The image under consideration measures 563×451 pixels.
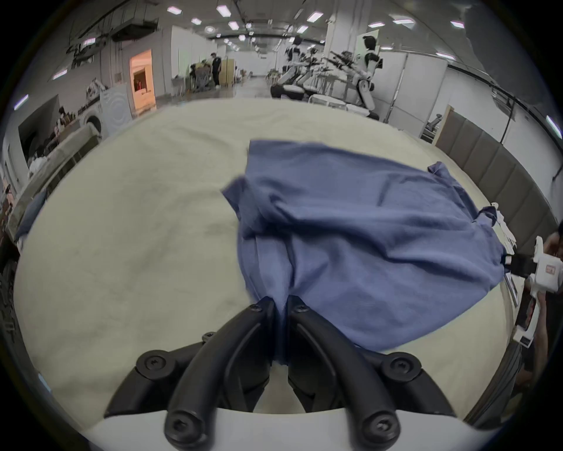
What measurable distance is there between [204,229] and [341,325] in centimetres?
14.9

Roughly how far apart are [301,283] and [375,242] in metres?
0.10

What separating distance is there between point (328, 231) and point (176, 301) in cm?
15.6

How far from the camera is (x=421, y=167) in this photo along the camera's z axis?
1.161 feet

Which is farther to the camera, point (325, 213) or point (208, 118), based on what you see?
point (208, 118)

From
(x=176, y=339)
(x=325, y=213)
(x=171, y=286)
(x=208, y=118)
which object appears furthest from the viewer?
(x=208, y=118)

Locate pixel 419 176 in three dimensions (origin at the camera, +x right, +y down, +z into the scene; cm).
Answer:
(32.4, -11.7, 29.1)

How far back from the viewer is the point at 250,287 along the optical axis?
4.79 inches

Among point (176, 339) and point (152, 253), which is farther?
point (152, 253)

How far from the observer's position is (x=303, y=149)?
253mm

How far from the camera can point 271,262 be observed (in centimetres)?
14.3

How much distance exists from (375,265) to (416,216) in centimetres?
11.4

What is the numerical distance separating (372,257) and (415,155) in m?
0.54

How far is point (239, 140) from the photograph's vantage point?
0.28 metres

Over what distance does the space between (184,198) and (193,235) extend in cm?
5.8

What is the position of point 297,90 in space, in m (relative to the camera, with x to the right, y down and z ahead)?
(0.333, -2.805, 2.701)

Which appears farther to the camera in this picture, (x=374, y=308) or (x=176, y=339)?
(x=374, y=308)

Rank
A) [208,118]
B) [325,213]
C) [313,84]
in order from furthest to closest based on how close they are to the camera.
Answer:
[313,84] > [208,118] > [325,213]

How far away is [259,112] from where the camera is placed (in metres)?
0.44

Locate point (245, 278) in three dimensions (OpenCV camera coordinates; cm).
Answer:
(-2.8, 4.1, 12.6)

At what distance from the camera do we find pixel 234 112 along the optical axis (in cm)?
43.2

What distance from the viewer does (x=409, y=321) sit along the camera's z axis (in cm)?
11.8

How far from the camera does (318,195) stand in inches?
8.32
